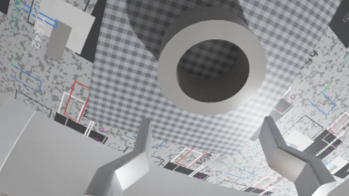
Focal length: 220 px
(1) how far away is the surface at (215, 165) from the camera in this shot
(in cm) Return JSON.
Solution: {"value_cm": 40.0}
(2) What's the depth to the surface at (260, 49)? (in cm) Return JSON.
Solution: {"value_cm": 19.9}
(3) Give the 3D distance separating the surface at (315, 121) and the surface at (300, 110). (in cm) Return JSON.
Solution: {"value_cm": 5.4}
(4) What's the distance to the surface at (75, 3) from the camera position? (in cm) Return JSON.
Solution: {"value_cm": 21.8}
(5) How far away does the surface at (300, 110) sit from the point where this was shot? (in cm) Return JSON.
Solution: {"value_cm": 31.5}
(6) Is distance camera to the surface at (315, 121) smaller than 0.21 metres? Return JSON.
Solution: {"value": false}
